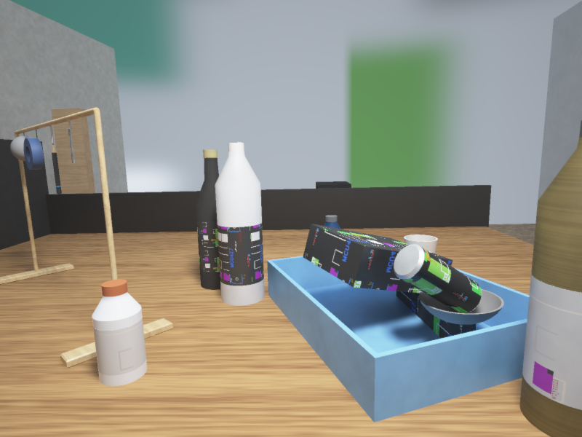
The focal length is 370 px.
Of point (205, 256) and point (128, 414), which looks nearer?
point (128, 414)

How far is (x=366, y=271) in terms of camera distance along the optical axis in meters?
0.55

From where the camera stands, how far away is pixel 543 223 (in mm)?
364

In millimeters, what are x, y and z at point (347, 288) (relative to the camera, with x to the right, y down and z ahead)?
(120, 149, 789)

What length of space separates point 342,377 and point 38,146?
721mm

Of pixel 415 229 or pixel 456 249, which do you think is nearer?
pixel 456 249

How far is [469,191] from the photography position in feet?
4.61

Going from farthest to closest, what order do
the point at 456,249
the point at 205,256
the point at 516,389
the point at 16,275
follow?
1. the point at 456,249
2. the point at 16,275
3. the point at 205,256
4. the point at 516,389

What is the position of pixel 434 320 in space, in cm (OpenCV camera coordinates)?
(22.7, 16.0, 58.6)

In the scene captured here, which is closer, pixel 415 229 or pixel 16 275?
pixel 16 275

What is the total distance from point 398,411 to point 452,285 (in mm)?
190

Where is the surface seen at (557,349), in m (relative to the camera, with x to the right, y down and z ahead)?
(0.258, 0.126, 0.359)

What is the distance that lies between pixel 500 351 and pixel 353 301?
0.30 metres

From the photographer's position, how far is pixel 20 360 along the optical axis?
541mm

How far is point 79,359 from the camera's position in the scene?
52.5 cm

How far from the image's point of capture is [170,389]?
1.524 ft

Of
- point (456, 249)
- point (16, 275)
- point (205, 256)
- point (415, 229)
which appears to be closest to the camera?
point (205, 256)

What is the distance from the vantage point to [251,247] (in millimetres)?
710

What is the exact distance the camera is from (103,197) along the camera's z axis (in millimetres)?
539

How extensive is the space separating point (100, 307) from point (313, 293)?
0.42m

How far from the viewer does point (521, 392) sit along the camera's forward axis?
41.0 cm

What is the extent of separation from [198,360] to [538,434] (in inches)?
16.25

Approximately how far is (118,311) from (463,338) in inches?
16.41
